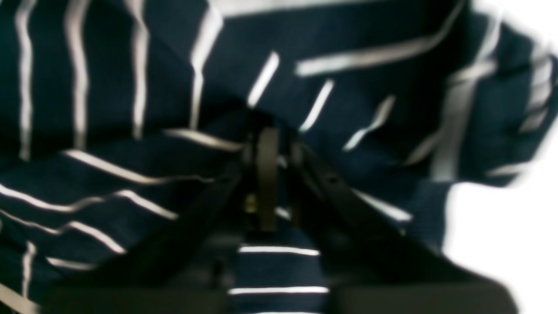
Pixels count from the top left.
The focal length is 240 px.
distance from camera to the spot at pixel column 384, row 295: 1.5in
